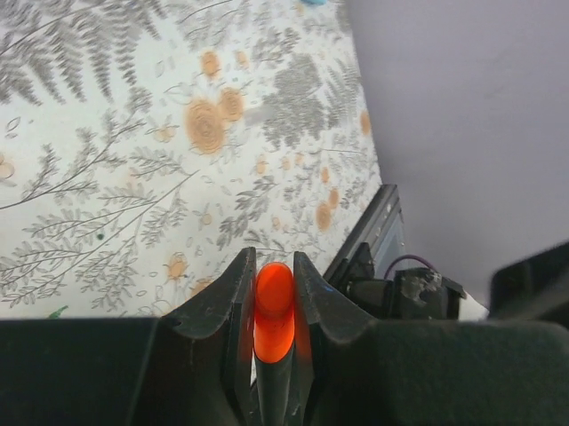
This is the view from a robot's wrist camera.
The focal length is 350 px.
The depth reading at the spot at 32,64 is 188 millimeters.
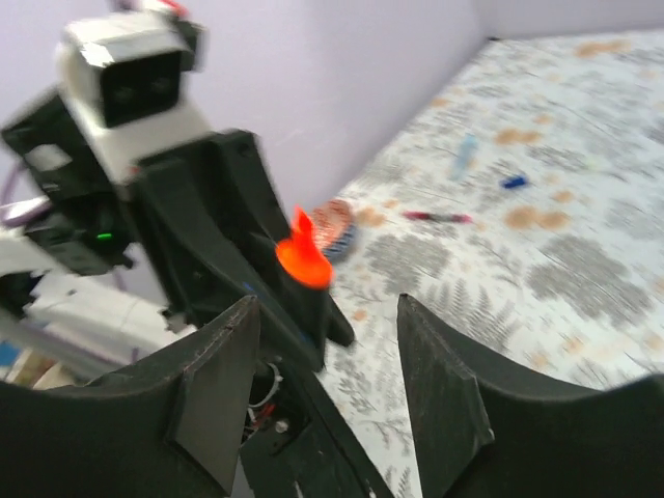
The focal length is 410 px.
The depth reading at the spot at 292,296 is 176 millimeters.
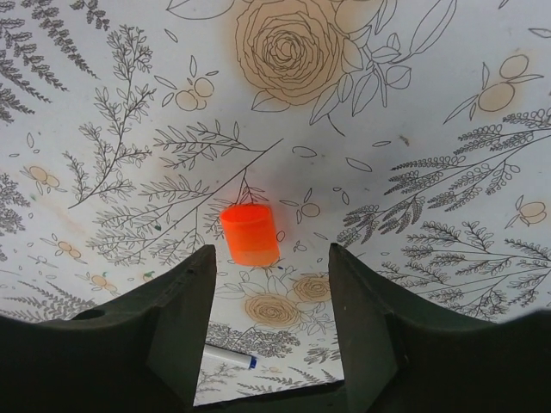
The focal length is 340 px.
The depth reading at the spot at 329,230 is 176 millimeters.
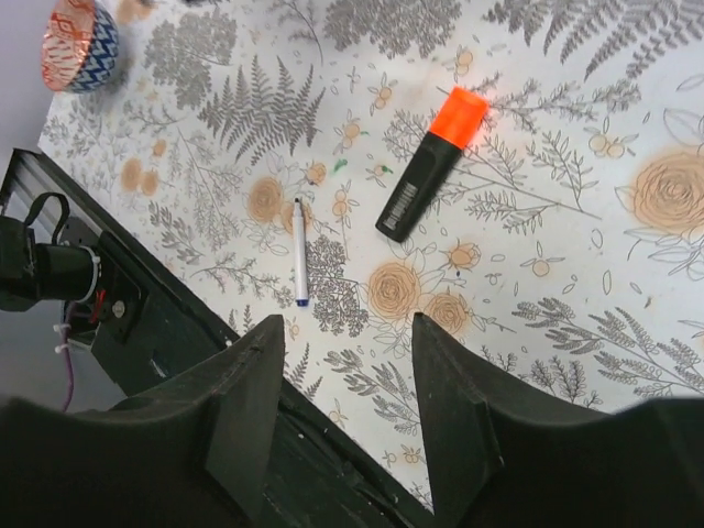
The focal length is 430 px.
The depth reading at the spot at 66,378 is 527 millimeters.
